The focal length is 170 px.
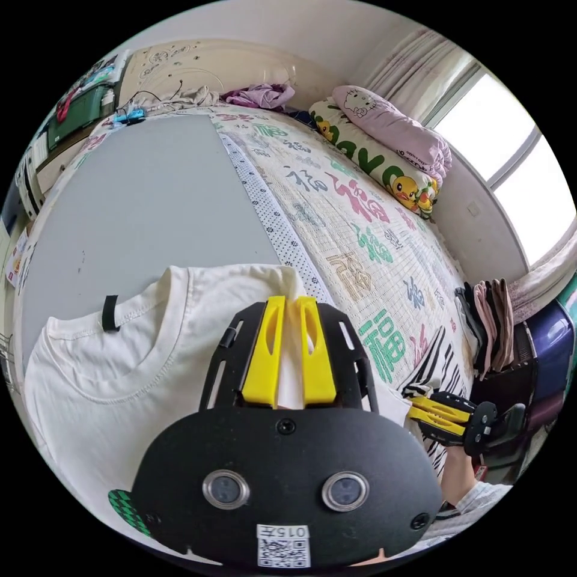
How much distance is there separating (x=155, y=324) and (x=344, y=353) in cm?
15.1

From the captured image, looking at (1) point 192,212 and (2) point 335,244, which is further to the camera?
(2) point 335,244

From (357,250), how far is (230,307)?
0.24 m

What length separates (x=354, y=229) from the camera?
1.033ft

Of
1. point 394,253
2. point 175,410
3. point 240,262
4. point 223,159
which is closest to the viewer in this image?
point 175,410

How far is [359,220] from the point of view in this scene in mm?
344

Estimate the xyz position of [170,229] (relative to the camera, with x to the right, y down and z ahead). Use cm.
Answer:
(-14.5, -7.7, 16.6)

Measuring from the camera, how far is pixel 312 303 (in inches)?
4.42

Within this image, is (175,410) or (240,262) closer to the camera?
(175,410)

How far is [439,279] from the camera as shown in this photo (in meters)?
0.44

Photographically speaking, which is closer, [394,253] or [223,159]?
[223,159]

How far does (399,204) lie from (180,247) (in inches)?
33.48

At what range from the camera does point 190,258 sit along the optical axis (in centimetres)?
16.1

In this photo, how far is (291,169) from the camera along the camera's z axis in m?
0.34

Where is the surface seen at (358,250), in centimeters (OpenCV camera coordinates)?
(12.4, -7.8, 28.7)

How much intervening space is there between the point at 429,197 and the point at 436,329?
0.72 meters

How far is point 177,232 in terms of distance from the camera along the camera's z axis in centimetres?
16.8

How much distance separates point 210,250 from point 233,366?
14.6 centimetres

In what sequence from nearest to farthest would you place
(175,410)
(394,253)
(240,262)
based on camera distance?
(175,410) → (240,262) → (394,253)

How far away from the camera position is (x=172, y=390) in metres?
0.10

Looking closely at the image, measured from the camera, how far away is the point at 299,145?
475 millimetres

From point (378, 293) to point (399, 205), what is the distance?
0.61 metres

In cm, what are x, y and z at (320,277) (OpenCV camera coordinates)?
(4.0, -2.1, 22.3)
